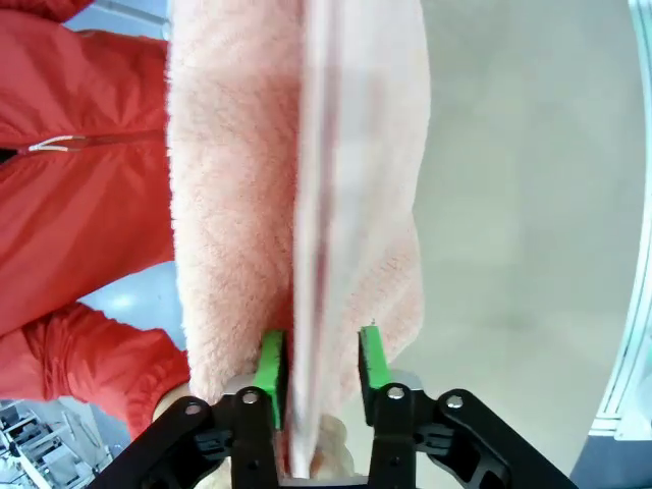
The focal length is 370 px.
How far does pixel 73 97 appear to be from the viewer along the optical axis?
1.067 ft

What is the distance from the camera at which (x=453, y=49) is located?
44.1cm

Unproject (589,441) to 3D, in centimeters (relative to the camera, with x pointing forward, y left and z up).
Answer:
(131.3, -130.4, -94.4)

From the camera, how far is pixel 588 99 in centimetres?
37.9

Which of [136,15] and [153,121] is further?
[136,15]

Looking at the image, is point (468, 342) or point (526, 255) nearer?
point (526, 255)

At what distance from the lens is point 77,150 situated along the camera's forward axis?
350 millimetres

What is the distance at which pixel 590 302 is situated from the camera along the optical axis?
0.43 meters

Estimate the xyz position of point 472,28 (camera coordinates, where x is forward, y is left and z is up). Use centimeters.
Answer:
(42.3, -20.5, 31.0)

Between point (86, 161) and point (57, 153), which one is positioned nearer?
point (57, 153)

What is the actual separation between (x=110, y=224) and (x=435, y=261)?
443 millimetres

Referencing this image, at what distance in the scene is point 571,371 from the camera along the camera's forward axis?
452 millimetres

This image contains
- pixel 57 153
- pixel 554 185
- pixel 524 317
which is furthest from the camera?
pixel 524 317

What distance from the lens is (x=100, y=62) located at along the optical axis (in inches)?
13.42

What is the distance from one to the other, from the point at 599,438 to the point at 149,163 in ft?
6.82

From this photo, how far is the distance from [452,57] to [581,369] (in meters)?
0.49

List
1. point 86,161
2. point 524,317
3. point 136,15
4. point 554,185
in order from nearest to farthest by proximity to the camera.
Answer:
1. point 86,161
2. point 554,185
3. point 524,317
4. point 136,15

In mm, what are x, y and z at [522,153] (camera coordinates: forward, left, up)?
(435, -263, 130)

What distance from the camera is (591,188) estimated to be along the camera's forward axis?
403 millimetres

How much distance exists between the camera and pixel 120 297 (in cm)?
223.7

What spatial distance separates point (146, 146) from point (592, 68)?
1.996ft

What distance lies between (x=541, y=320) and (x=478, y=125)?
0.945 ft

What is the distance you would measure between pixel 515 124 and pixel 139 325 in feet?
7.90
